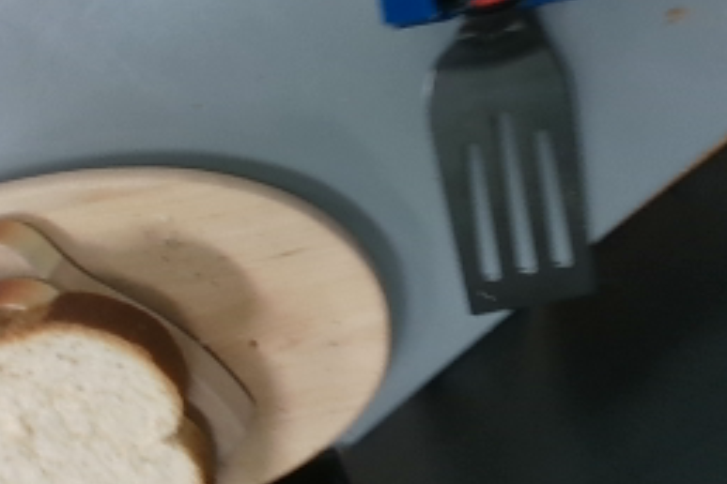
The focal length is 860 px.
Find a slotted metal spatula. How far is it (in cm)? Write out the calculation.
Position in the image: (502, 105)
Edge pixels: (435, 75), (558, 61)
Apparent size = √((558 - 435)² + (75 - 61)²) = 124 px
True size ≈ 3.5 cm
Distance from the camera = focal length · true size / apparent size = 860 · 3.5 / 124 = 24.3 cm
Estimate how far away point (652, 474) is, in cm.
38.8
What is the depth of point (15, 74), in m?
0.242
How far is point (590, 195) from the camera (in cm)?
26.8
